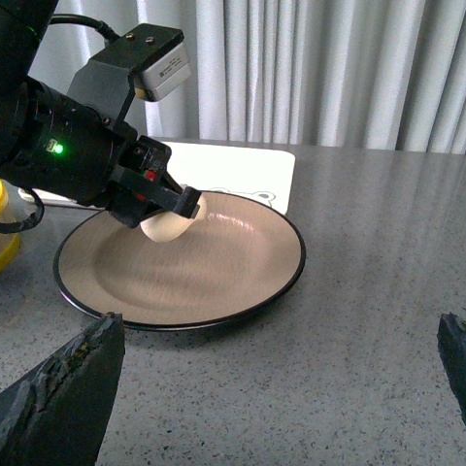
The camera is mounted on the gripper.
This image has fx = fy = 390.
> how far left or right do the fingers have to go to be in line with the grey-beige plate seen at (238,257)
Answer in centimeters.
left by 1.3
> What's the remaining forward stroke to the grey-beige plate in centimeters? Leave out the unit.
24.1
